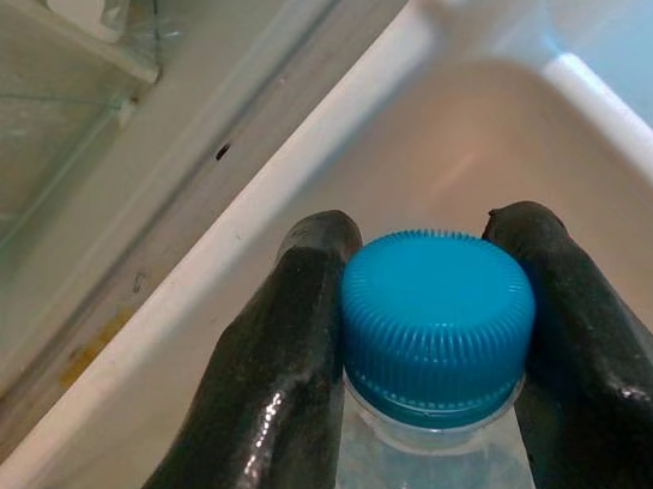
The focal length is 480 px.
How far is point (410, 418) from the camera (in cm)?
6.8
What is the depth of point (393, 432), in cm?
7.2
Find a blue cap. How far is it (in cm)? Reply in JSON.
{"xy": [436, 323], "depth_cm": 6.5}
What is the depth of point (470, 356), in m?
0.063
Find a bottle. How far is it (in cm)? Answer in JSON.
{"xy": [434, 400], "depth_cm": 6.6}
